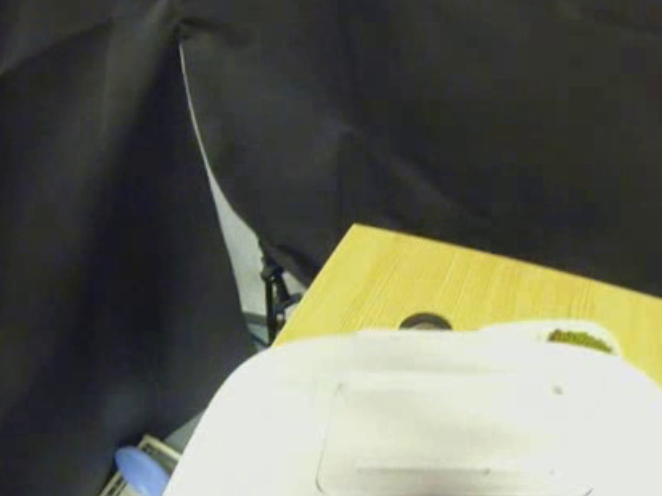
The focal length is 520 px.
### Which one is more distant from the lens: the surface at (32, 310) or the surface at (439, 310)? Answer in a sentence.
In this photo, of the surface at (32, 310) and the surface at (439, 310), the more distant one is the surface at (32, 310).

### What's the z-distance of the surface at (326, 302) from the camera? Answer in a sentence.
The camera is separated from the surface at (326, 302) by 22.1 in.

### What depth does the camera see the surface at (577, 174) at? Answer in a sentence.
The surface at (577, 174) appears at a camera distance of 21.7 in.

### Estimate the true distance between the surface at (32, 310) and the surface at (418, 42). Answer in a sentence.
The distance from the surface at (32, 310) to the surface at (418, 42) is 24.5 in.

